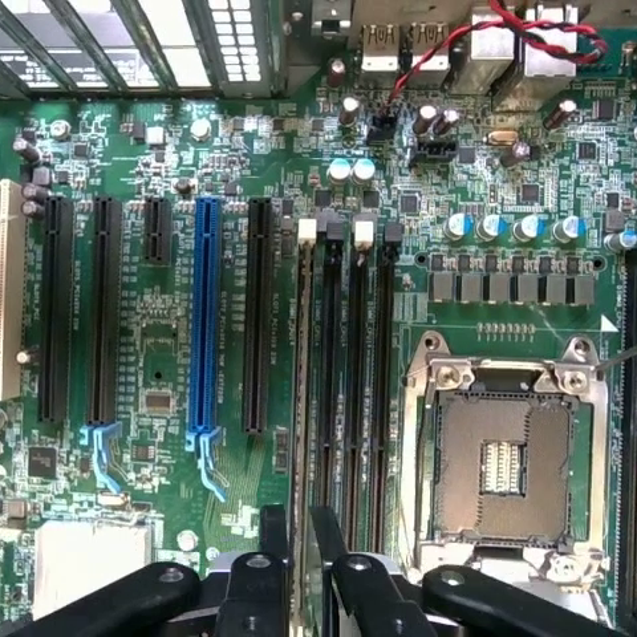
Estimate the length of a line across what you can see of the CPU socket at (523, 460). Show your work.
Actual size ≈ 7.8 cm
Opposite edges: (400, 456), (607, 464)
Size in the image = √((607 − 400)² + (464 − 456)²) = 207 px
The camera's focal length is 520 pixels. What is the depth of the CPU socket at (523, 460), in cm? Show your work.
Depth = focal length × actual size / size in the image = 520 × 7.8 / 207 = 19.6 cm
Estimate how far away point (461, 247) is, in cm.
20.3
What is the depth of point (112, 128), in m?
0.214
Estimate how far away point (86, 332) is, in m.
0.214
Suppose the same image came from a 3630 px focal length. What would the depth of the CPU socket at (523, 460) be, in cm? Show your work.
Depth = focal length × actual size / size in the image = 3630 × 7.8 / 207 = 136.8 cm
